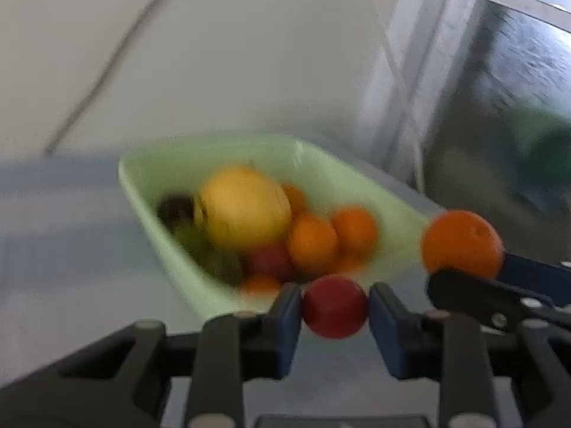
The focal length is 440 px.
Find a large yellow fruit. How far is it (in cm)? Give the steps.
Location: (244, 211)
Opposite edges: (195, 217), (286, 195)
Apparent size = √((286 - 195)² + (217 - 195)²) = 94 px
Physical size ≈ 6.0 cm
Distance from the camera = focal length · physical size / apparent size = 440 · 6.0 / 94 = 28.1 cm
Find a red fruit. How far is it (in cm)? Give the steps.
Location: (332, 302)
Opposite edges: (334, 274), (334, 338)
Apparent size = 338 - 274 = 64 px
Physical size ≈ 2.2 cm
Distance from the camera = focal length · physical size / apparent size = 440 · 2.2 / 64 = 15.1 cm
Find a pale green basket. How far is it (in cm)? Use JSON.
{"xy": [155, 171], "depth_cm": 28.9}
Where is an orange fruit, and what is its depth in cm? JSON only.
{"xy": [355, 227], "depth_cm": 29.9}
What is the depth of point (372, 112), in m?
0.619
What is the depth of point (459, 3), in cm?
53.7
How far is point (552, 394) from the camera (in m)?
0.064
